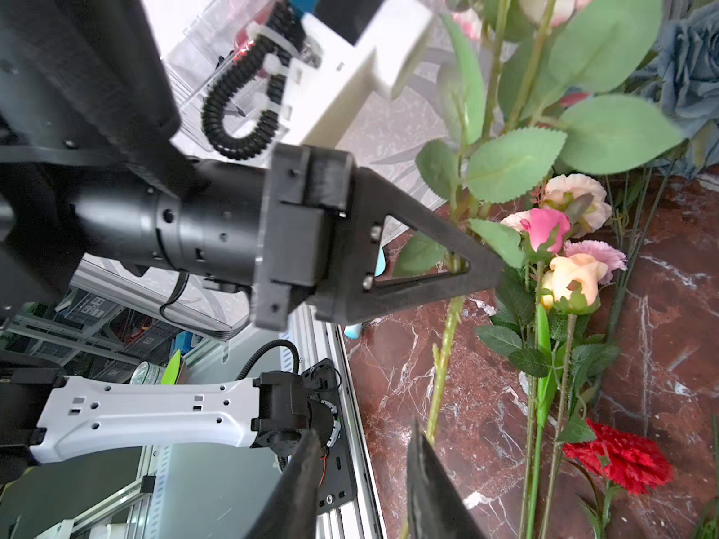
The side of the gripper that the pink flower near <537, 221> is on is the right.
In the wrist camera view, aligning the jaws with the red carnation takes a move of 22.6 cm to the right and 15.7 cm down.
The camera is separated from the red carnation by 24.7 cm.
